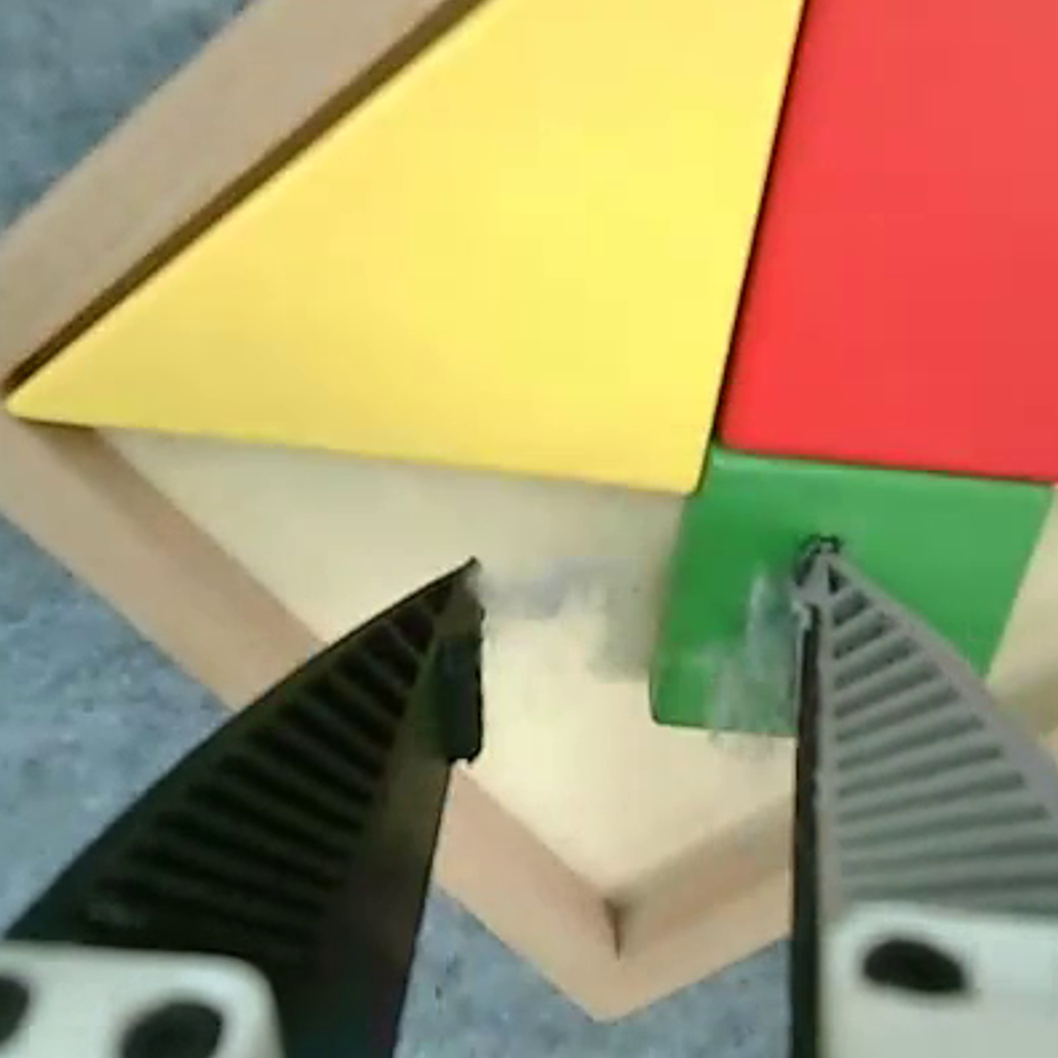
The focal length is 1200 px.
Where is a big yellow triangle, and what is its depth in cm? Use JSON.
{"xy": [492, 279], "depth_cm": 10.9}
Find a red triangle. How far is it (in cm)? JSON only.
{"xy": [1008, 281], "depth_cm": 10.9}
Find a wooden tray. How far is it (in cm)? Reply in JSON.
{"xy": [615, 842], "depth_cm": 15.1}
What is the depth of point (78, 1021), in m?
0.07
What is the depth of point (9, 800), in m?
0.15
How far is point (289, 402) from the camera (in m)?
0.12
